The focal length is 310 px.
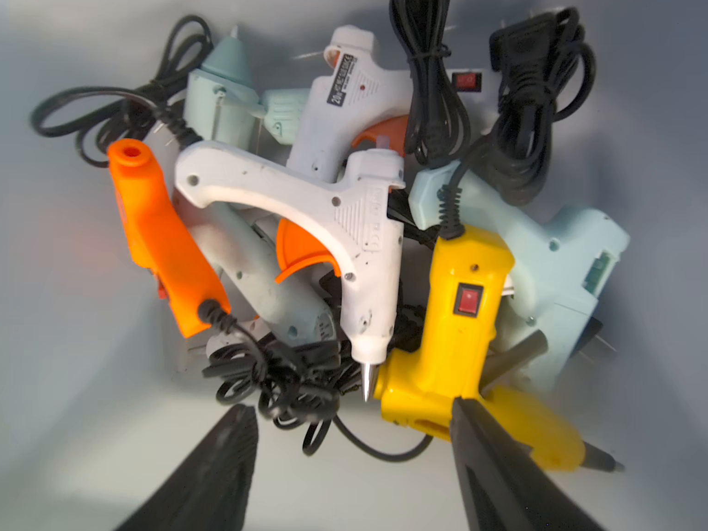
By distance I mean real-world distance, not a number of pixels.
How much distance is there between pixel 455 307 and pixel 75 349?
246mm

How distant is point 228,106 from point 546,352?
218mm

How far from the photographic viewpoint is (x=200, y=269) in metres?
0.149

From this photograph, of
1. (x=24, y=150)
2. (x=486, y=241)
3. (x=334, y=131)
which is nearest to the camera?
(x=486, y=241)

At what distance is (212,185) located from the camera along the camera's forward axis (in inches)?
5.12

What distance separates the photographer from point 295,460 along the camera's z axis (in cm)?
20.4

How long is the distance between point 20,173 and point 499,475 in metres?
0.276

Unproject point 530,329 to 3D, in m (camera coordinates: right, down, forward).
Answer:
(0.088, 0.029, 0.158)

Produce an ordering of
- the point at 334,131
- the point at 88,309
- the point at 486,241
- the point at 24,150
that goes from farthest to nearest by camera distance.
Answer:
1. the point at 88,309
2. the point at 24,150
3. the point at 334,131
4. the point at 486,241

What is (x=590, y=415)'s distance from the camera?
0.195m

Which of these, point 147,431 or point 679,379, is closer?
point 679,379

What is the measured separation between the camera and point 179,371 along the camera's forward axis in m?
0.263

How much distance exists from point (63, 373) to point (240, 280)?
13.7cm

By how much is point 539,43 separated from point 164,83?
0.656 feet

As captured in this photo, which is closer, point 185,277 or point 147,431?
point 185,277

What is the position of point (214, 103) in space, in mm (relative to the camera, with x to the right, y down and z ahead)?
(-83, -90, 178)

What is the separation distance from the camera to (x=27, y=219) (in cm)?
18.3

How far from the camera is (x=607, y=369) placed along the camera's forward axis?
0.624ft

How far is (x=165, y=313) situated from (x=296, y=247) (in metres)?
0.178

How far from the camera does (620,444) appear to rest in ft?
0.577

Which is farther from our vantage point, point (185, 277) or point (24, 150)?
point (24, 150)

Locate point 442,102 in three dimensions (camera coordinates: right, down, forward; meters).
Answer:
(0.040, -0.070, 0.140)

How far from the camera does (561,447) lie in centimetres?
15.6
